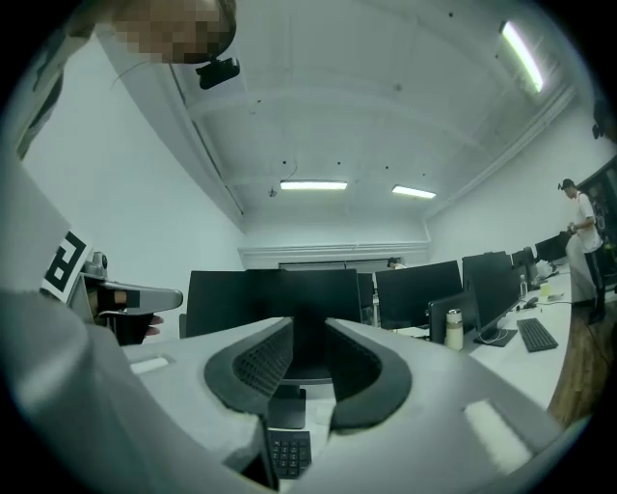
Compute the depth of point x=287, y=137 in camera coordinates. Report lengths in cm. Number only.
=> 214.8
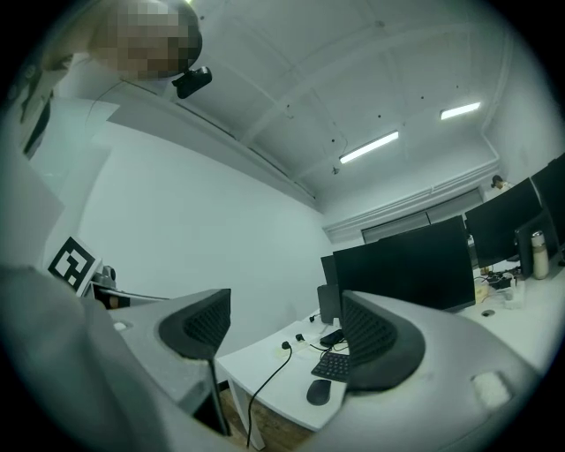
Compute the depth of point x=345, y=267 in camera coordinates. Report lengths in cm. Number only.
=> 53.2
